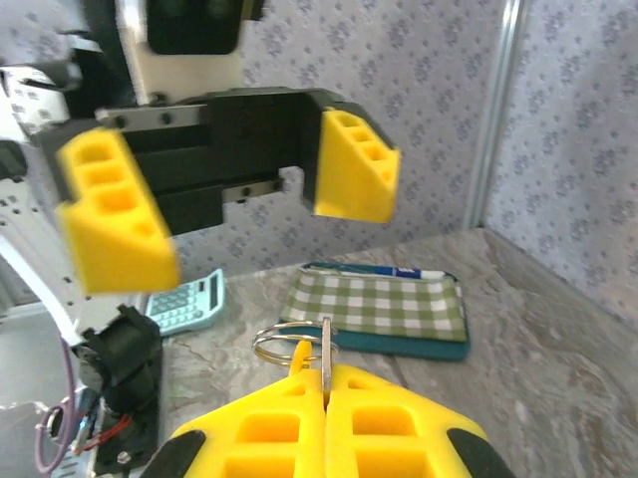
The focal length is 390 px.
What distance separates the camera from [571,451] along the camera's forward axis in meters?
0.459

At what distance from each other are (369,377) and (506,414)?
52.1 cm

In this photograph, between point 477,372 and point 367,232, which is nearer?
point 477,372

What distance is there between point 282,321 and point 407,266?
29.5 cm

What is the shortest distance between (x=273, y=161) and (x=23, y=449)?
53.6 cm

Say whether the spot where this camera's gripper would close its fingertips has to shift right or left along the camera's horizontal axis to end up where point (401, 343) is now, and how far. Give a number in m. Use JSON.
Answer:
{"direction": "right", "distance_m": 0.125}

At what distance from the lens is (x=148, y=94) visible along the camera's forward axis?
0.177 m

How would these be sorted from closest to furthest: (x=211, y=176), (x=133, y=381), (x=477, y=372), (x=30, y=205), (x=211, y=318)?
(x=211, y=176), (x=30, y=205), (x=133, y=381), (x=477, y=372), (x=211, y=318)

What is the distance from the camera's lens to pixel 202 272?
833 millimetres

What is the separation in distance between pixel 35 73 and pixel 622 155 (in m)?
0.760

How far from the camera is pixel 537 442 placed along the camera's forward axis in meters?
0.469

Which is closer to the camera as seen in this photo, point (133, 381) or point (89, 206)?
point (89, 206)

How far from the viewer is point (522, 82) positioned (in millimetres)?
776

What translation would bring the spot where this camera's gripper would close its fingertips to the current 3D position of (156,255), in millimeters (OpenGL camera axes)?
(-50, 31, -22)

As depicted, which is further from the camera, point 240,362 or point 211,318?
point 211,318

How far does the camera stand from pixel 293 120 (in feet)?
0.691

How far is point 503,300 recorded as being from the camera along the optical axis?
70.0 centimetres

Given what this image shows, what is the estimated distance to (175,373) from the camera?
57.9 centimetres

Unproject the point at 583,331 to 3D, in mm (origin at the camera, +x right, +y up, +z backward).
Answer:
(428, -149, -627)

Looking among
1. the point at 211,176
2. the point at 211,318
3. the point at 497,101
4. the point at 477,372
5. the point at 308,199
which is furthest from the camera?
the point at 497,101

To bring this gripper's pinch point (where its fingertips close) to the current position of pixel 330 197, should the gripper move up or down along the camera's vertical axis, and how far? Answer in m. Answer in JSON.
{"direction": "up", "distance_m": 0.057}

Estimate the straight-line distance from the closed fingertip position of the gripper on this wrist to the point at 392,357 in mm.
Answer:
532

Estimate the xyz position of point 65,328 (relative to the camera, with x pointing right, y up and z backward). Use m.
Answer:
(-0.288, -0.100, -0.435)

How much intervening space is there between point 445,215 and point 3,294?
0.939 m

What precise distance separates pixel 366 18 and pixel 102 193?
0.694 m

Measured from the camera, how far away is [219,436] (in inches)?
2.46

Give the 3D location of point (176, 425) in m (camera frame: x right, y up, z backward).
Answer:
(-0.188, -0.245, -0.507)
